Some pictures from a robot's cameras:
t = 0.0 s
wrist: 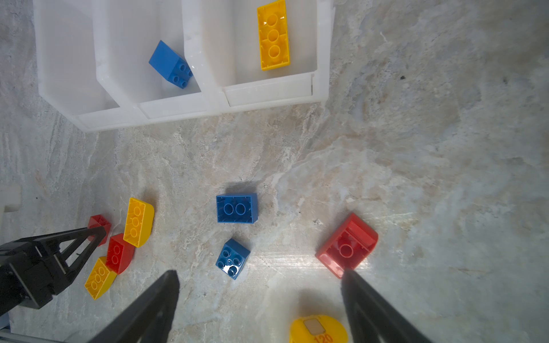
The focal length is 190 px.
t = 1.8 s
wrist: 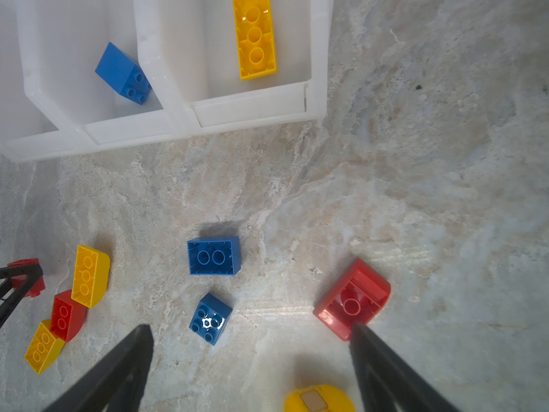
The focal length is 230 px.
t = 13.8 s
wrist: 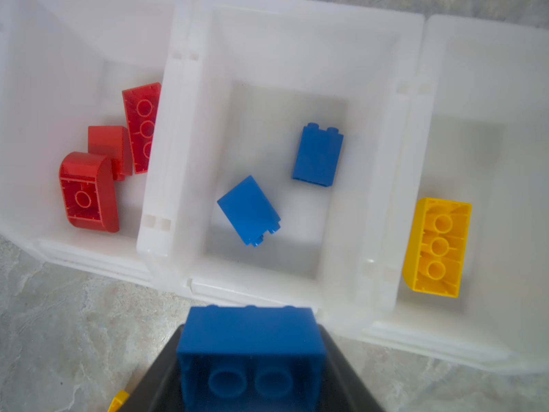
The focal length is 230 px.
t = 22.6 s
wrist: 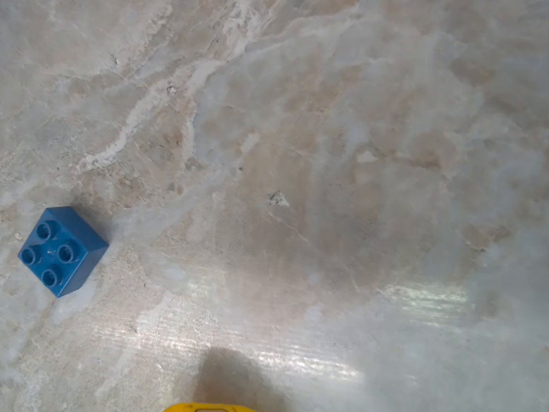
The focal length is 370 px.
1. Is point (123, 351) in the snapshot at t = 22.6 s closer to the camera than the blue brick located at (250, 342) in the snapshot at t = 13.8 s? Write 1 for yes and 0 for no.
0
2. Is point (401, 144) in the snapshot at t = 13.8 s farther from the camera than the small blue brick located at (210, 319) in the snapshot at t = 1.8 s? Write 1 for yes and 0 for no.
0
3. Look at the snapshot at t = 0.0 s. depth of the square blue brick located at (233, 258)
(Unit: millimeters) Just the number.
241
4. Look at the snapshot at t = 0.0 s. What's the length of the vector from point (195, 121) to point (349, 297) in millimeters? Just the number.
258
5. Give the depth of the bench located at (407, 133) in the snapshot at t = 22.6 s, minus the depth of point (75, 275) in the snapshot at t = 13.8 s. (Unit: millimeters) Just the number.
-28
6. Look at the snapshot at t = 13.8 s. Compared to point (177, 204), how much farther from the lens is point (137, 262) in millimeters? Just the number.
36
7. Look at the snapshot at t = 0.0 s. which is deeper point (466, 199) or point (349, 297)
point (466, 199)
